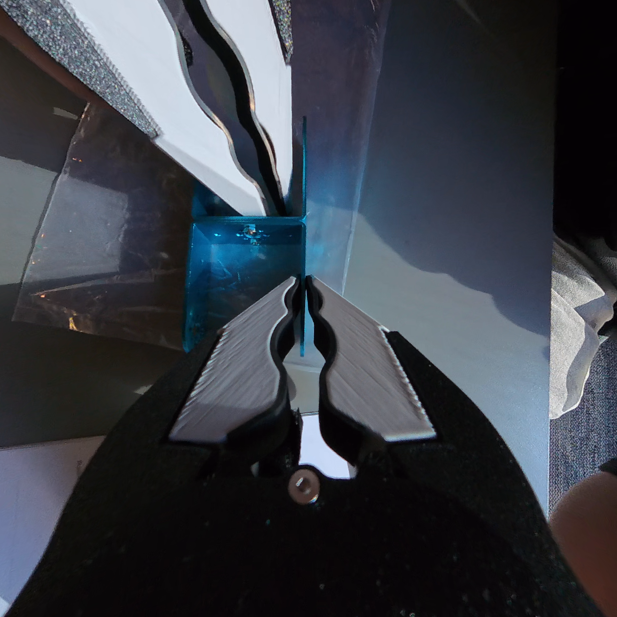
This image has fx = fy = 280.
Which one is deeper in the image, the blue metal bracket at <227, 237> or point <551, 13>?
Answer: point <551, 13>
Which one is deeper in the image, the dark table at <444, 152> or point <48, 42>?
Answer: dark table at <444, 152>
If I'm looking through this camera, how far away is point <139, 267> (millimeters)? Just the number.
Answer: 158
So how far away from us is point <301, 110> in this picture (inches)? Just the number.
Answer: 7
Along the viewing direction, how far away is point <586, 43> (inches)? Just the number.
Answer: 8
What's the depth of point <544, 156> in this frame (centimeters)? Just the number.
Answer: 17
